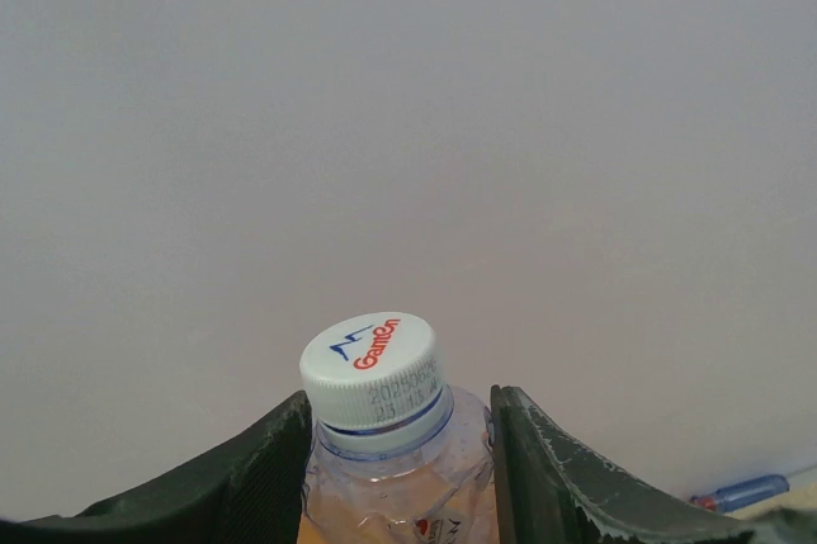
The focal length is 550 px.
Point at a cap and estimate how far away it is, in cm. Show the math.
Position in the image: (369, 360)
Edges: (309, 398), (440, 367)
Span in pixels = √((440 − 309)² + (398 − 367)²) = 135 px
True span ≈ 3.1 cm
Distance = focal length × true span / span in pixels = 550 × 3.1 / 135 = 12.6 cm
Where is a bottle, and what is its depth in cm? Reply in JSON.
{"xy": [398, 493], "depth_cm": 12.8}
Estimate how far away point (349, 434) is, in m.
0.128
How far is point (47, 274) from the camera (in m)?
0.314
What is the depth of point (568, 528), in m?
0.079
